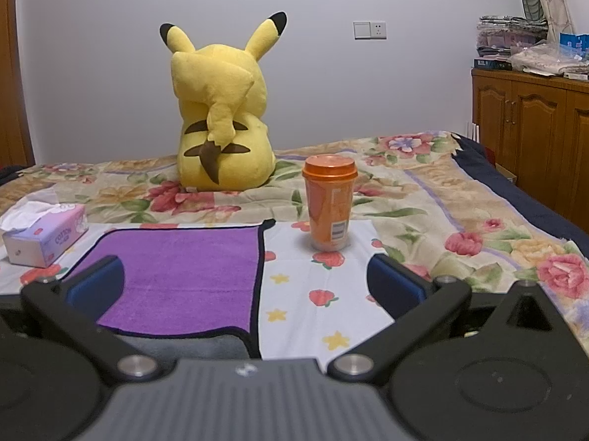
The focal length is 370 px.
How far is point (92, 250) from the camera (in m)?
0.587
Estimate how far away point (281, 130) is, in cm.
189.1
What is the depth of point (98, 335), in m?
0.063
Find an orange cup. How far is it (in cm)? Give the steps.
Position in the image: (330, 176)
Endpoints: (307, 202), (351, 202)
Size in the image = 351 − 307 = 44 px
Real size ≈ 6.6 cm
Depth = focal length × real size ÷ size in the image = 370 × 6.6 ÷ 44 = 55.5 cm
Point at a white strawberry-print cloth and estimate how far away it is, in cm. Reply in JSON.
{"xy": [319, 310], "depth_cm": 40.8}
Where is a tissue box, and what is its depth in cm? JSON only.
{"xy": [37, 245], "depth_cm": 51.6}
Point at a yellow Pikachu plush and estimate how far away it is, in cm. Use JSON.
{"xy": [219, 84], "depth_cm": 80.8}
